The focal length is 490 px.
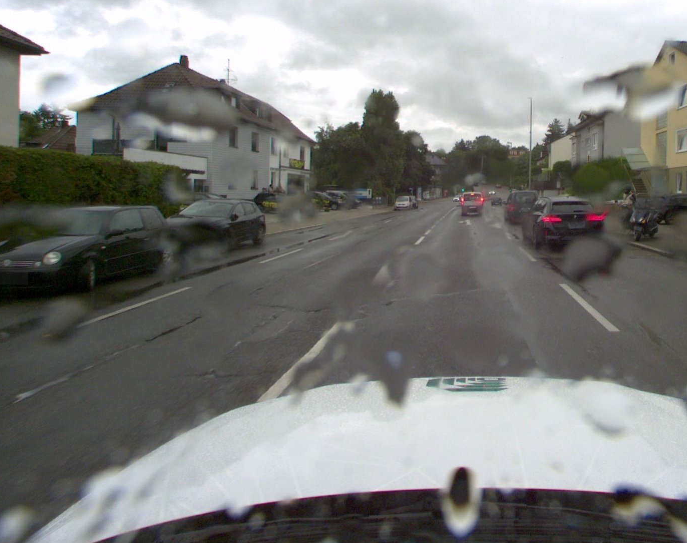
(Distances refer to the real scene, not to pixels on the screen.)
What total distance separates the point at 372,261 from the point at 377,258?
704mm

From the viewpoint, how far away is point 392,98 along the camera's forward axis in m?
64.4

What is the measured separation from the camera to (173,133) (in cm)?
3333

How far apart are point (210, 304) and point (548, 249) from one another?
827 centimetres

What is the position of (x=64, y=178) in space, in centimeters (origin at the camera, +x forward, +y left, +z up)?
(1384, 667, 242)

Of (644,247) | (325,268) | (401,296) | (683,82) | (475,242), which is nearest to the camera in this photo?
(401,296)

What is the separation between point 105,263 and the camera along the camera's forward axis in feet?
32.2

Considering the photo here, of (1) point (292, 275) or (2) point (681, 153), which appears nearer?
(1) point (292, 275)

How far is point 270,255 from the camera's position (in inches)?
548

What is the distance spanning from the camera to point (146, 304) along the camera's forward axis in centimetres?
813

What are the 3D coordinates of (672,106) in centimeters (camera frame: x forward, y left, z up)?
(2683, -2141, 1040)

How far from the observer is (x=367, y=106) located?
65.7 metres

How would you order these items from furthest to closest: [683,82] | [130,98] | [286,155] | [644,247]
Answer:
[286,155] > [130,98] > [683,82] > [644,247]

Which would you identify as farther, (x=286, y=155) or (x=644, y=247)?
(x=286, y=155)

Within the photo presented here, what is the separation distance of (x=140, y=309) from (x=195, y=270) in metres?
3.58

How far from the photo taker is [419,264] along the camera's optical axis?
1097 cm

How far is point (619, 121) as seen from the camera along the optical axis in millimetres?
41547

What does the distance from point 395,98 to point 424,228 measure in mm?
47972

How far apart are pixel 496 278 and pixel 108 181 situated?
11.9m

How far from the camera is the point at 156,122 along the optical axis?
3345 centimetres

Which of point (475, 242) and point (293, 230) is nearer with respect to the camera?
point (475, 242)

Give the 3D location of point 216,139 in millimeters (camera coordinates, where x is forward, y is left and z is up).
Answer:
(32976, 7822, 8485)

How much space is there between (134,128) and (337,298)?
30239 mm
